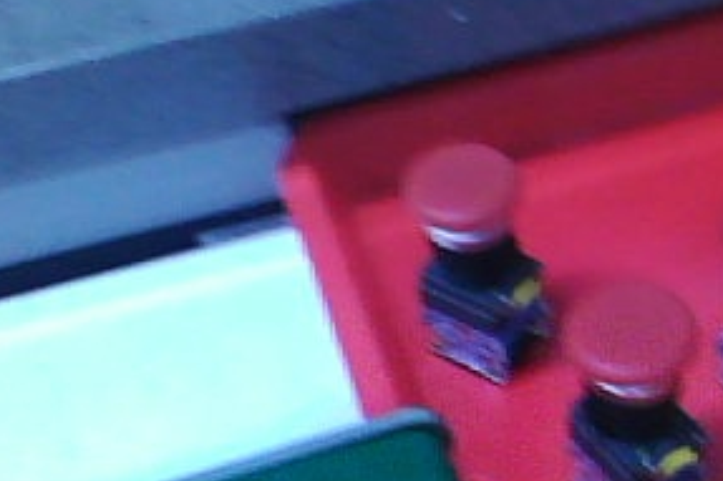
The red cap seen at [631, 331]: how wide? Reply in plain English. Answer: A grasp on the red cap seen at [631, 331] requires a jaw opening of about 35 millimetres.
